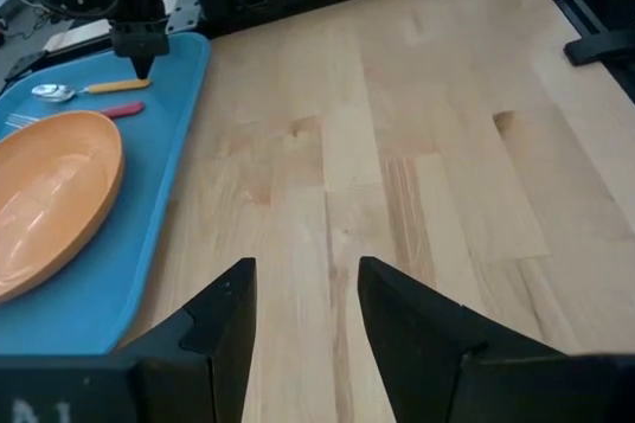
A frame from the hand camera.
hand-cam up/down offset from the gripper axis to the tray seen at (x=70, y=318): 13.7 centimetres down
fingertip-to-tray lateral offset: 18.1 centimetres left
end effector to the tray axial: 17.5 centimetres
